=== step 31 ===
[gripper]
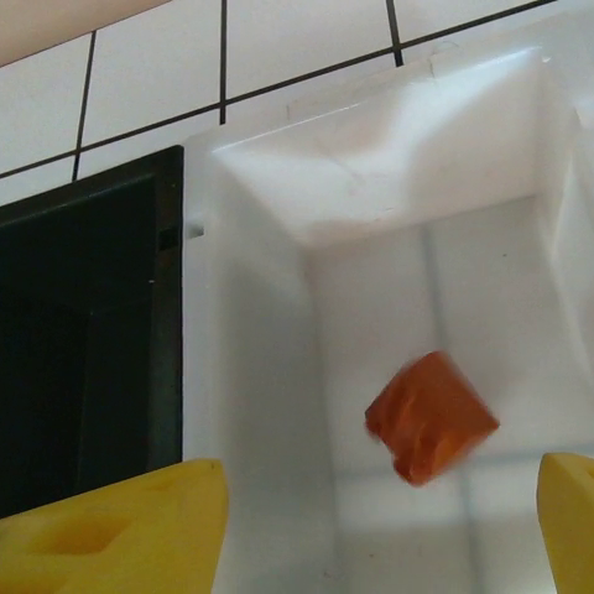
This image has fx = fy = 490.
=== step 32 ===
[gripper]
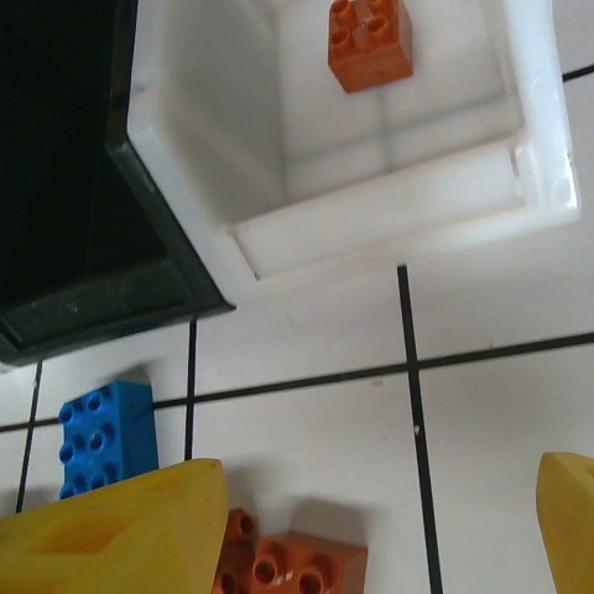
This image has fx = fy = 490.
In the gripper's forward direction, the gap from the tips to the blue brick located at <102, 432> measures 0.081 meters.
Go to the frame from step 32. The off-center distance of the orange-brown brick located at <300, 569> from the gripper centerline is 0.023 meters to the left.
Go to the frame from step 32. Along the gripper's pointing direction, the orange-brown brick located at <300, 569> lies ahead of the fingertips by 0.029 meters.
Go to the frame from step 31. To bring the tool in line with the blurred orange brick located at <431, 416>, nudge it right.
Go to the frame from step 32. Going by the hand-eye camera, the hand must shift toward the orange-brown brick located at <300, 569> down.
